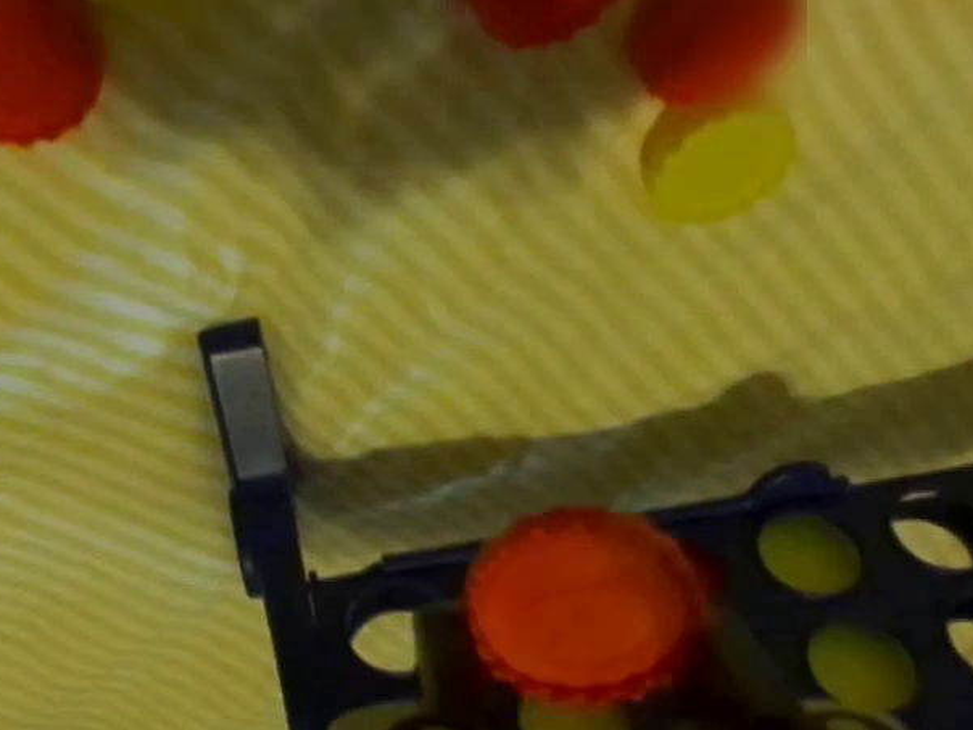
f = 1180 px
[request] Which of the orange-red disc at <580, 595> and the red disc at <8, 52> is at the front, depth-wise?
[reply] The orange-red disc.
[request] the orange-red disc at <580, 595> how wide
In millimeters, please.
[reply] 31 mm.
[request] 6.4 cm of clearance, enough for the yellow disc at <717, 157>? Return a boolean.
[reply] True
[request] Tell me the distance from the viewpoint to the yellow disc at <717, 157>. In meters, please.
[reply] 0.249 m.
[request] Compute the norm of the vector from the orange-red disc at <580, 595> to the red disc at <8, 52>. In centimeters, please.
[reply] 13.4 cm.
